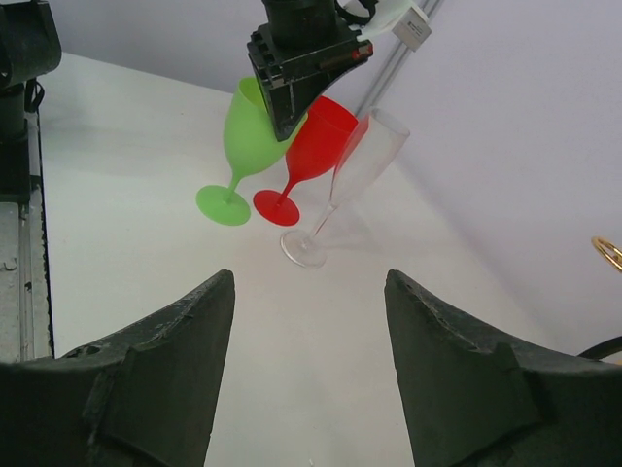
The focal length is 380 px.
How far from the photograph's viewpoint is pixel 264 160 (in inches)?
16.81

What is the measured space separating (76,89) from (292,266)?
15.63 inches

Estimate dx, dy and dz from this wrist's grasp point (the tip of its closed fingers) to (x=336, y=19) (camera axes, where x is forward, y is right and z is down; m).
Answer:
(0.164, 0.021, -0.194)

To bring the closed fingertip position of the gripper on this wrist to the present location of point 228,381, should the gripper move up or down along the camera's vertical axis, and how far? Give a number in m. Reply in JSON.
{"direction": "down", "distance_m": 0.117}

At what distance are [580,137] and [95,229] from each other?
2.452ft

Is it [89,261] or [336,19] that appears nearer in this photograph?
[336,19]

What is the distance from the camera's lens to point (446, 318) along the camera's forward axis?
0.095 m

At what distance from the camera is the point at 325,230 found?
22.87 inches

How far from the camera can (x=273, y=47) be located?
0.319m

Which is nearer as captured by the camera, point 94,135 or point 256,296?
point 256,296

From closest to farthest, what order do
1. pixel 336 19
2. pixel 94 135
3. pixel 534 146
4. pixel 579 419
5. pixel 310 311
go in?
pixel 579 419, pixel 336 19, pixel 310 311, pixel 94 135, pixel 534 146

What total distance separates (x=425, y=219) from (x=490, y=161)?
177 mm

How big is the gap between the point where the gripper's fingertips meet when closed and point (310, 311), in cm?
30.9

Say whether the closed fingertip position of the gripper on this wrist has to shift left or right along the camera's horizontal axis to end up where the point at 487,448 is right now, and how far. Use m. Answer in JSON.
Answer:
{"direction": "right", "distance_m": 0.034}

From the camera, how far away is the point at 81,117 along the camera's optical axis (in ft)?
1.628

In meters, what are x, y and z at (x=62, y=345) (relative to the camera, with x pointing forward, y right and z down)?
(0.297, -0.199, 0.089)

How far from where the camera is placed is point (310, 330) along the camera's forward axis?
430mm

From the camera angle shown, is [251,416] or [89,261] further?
[89,261]

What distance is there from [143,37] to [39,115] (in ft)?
0.969

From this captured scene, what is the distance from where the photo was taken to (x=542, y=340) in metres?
0.665

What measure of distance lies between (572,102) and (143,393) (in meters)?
0.799

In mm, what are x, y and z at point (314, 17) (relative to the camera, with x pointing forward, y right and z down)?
(293, 0, -168)

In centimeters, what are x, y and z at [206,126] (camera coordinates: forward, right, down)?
(62.5, -17.8, -17.6)

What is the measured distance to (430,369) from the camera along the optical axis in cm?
9.5

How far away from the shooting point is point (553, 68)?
2.219 feet

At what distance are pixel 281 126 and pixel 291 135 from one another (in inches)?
0.80

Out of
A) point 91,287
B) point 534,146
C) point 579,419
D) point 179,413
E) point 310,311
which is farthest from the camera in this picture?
point 534,146
